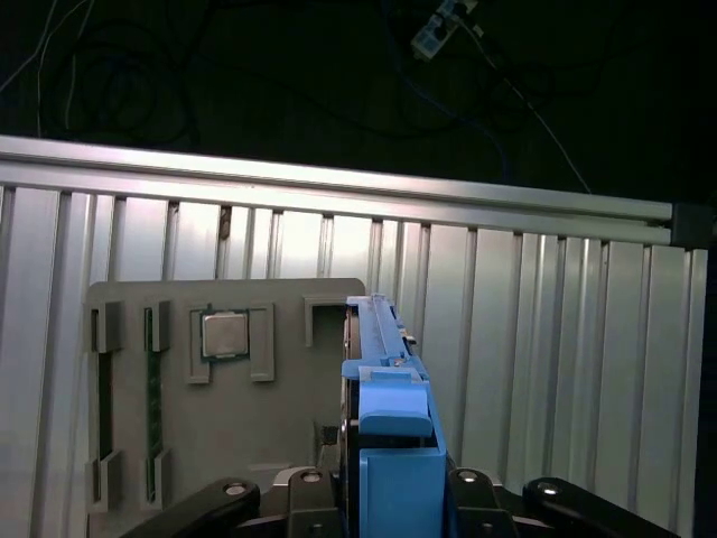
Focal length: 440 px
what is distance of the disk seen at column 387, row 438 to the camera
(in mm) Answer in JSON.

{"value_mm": 109}

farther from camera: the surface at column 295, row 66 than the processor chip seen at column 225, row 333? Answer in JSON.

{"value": true}

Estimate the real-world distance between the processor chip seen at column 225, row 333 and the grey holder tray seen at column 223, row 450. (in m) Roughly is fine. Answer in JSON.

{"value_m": 0.09}

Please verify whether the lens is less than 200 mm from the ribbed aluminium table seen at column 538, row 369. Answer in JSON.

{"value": false}

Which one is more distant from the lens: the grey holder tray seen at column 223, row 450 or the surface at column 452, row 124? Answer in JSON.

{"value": "surface at column 452, row 124"}

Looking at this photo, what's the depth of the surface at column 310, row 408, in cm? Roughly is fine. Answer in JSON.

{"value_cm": 34}

